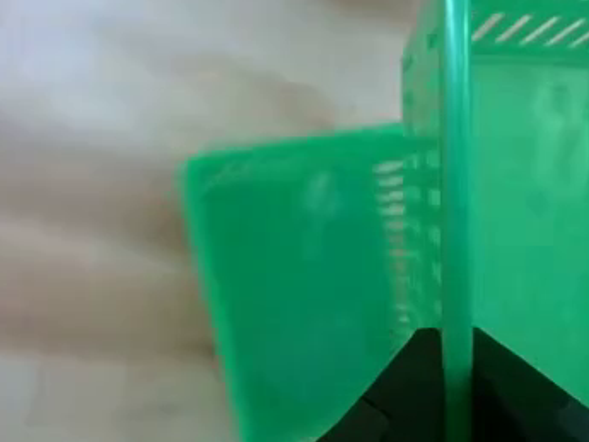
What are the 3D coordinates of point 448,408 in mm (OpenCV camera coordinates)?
(24, 29, 81)

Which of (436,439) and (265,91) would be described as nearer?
(436,439)

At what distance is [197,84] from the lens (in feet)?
0.80

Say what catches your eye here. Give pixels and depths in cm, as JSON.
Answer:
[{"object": "table", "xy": [31, 270], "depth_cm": 22.4}]

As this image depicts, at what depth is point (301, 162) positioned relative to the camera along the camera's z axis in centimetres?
24.9

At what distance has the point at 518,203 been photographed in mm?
170

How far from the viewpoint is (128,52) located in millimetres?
232

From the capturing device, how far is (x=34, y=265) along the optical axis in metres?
0.22

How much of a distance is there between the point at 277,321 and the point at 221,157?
0.08 metres

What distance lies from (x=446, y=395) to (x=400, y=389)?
0.037 feet

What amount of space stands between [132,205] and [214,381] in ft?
0.28

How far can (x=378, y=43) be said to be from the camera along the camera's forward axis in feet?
0.90

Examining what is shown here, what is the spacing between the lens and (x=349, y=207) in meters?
0.25

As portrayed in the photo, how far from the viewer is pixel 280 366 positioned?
253 mm

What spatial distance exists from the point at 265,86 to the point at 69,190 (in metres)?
0.09

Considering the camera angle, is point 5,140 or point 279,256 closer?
point 5,140

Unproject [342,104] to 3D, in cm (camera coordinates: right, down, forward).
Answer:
(2.4, -5.5, 26.8)
